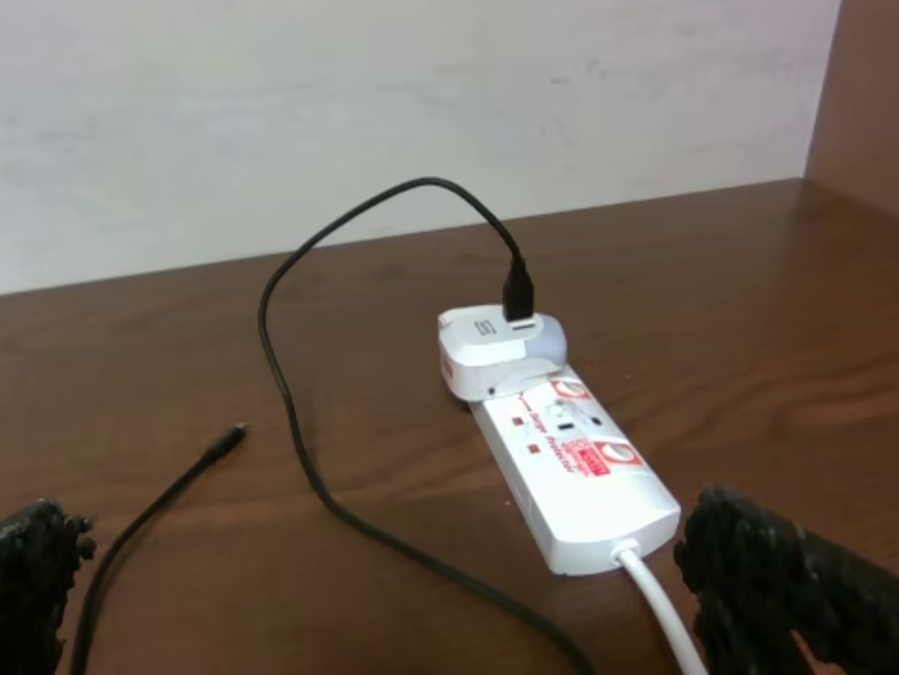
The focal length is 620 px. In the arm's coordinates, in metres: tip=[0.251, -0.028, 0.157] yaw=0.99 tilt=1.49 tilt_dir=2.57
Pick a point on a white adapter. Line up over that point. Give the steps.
White adapter: pixel (497, 344)
Going straight down, the gripper lands: below the picture
Error right in the picture ≈ 0.063 m
Error up in the picture ≈ 0.235 m
Picture right, in the arm's axes = (cos(yaw), sin(yaw)) = (cos(0.99), sin(0.99)) = (0.549, 0.836)
Picture up, in the arm's axes = (-sin(yaw), cos(yaw)) = (-0.836, 0.549)
Move = error right × picture right + error up × picture up = 0.063 × (0.549, 0.836) + 0.235 × (-0.836, 0.549) = (-0.162, 0.182) m
Target = tip + move = (0.251, -0.028) + (-0.162, 0.182) = (0.089, 0.154) m
Distance to move = √((-0.162)² + 0.182²) = 0.244 m
Lined up to begin with (within 0.02 m)? 0.244 ≥ 0.02, so no
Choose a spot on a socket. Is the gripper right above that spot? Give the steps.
Socket: pixel (577, 465)
Going straight down, the gripper lands: below the picture
Error right in the picture ≈ 0.089 m
Error up in the picture ≈ 0.166 m
Picture right, in the arm's axes = (cos(yaw), sin(yaw)) = (cos(0.99), sin(0.99)) = (0.549, 0.836)
Picture up, in the arm's axes = (-sin(yaw), cos(yaw)) = (-0.836, 0.549)
Move = error right × picture right + error up × picture up = 0.089 × (0.549, 0.836) + 0.166 × (-0.836, 0.549) = (-0.090, 0.166) m
Target = tip + move = (0.251, -0.028) + (-0.090, 0.166) = (0.161, 0.138) m
Distance to move = √((-0.090)² + 0.166²) = 0.189 m
Lined up (within 0.02 m)? 0.189 ≥ 0.02, so no
